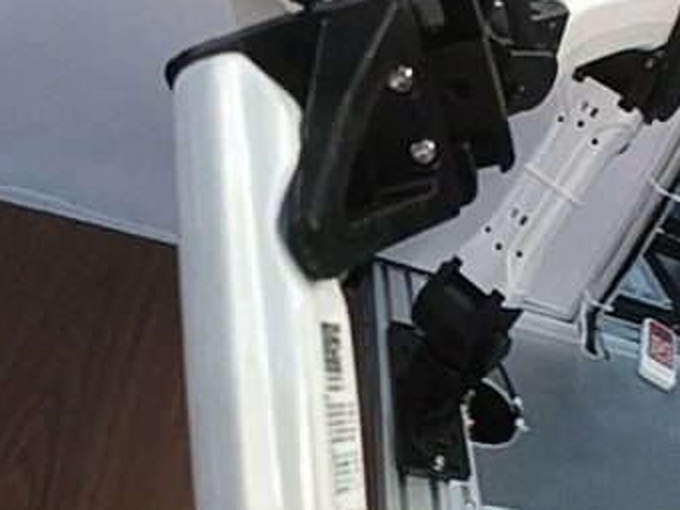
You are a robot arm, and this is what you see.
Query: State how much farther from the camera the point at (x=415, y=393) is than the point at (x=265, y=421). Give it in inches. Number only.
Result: 19.7
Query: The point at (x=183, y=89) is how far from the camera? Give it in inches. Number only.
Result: 5.3
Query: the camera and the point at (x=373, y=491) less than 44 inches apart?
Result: yes
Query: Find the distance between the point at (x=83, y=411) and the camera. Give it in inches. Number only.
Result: 19.8
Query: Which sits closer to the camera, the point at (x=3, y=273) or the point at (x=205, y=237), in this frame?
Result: point at (x=205, y=237)
